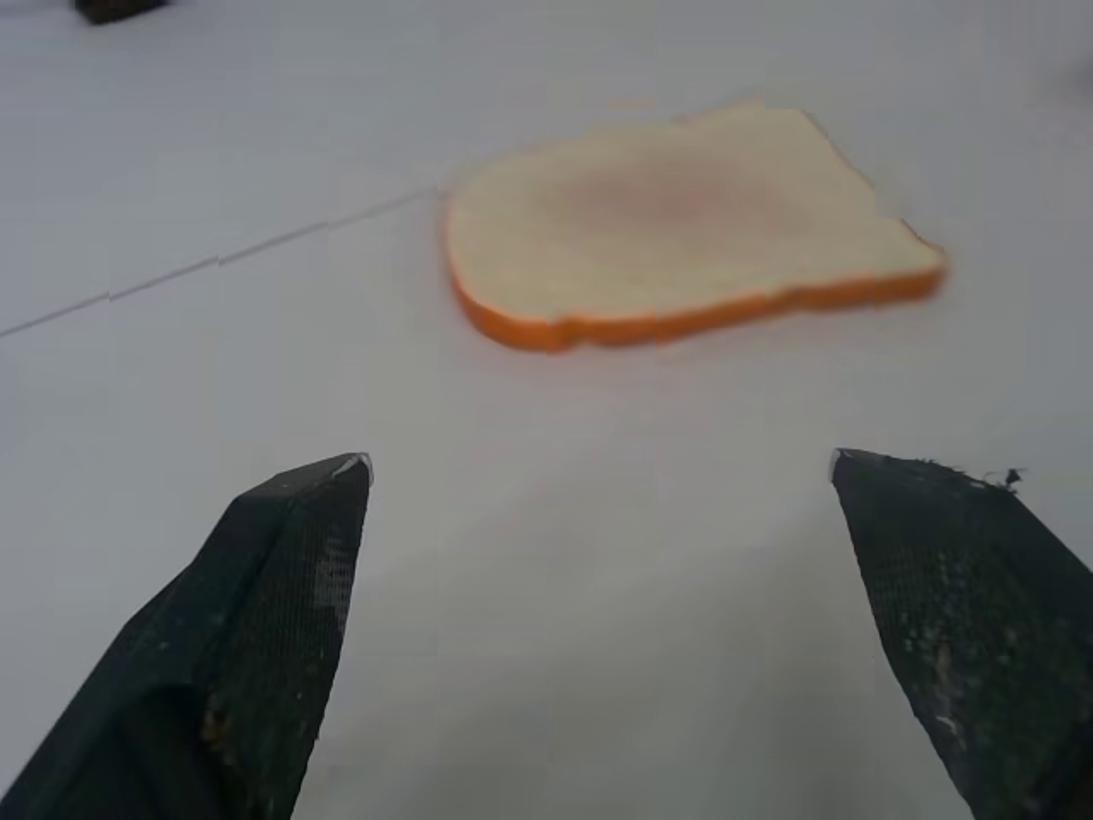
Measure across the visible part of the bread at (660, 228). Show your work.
True span: about 13.9 cm
Edge pixels: (448, 264), (876, 193)
Apparent span = sqrt((876 - 448)^2 + (264 - 193)^2) = 434 px
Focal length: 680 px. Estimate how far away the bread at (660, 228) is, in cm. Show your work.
Distance from the camera = focal length * true span / apparent span = 680 * 13.9 / 434 = 21.8 cm
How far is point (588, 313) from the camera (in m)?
0.19
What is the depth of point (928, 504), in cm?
7.7
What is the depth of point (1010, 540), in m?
0.07
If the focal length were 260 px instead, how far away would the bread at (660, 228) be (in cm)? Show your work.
Distance from the camera = focal length * true span / apparent span = 260 * 13.9 / 434 = 8.3 cm
